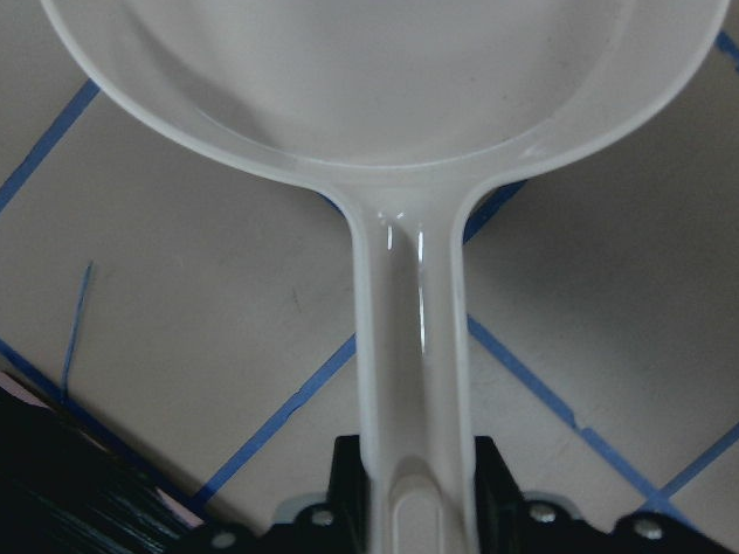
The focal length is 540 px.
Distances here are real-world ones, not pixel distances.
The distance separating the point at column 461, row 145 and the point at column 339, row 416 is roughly 9.4 inches.
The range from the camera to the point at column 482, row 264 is 14.4 inches.
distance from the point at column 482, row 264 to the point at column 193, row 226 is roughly 7.7 inches
